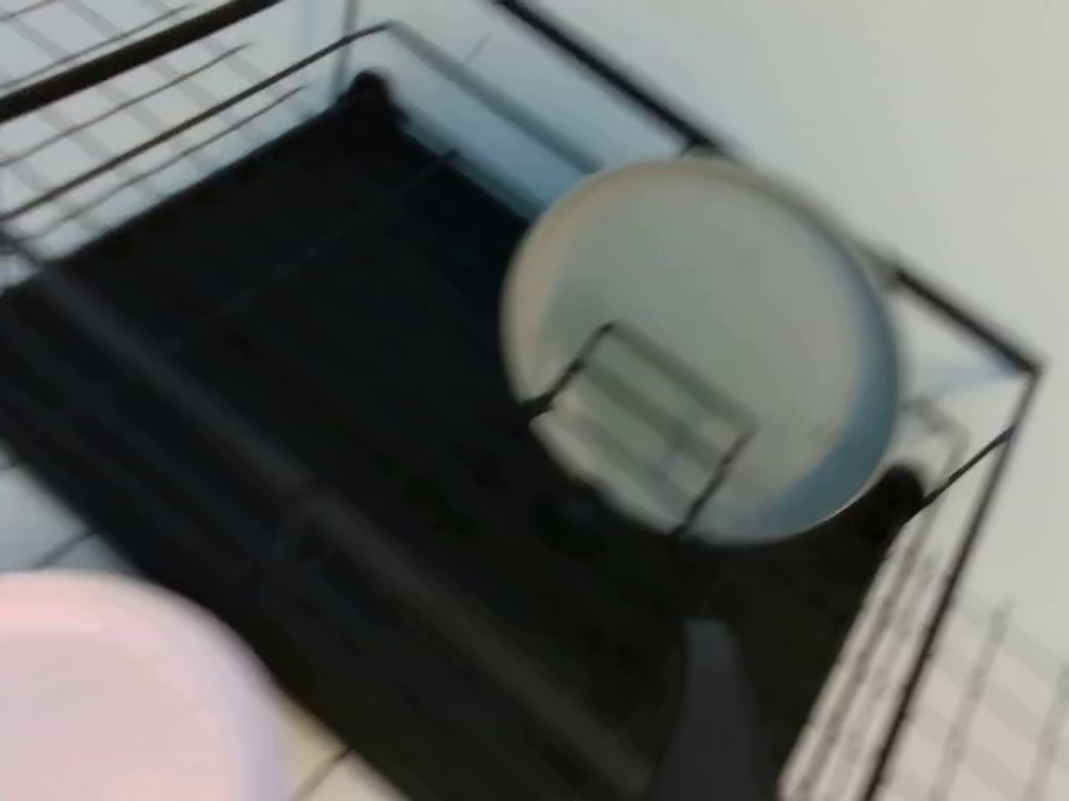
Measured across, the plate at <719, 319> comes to 200 mm.
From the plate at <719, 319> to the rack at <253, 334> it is 233 mm.
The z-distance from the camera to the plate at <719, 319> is 512 mm.
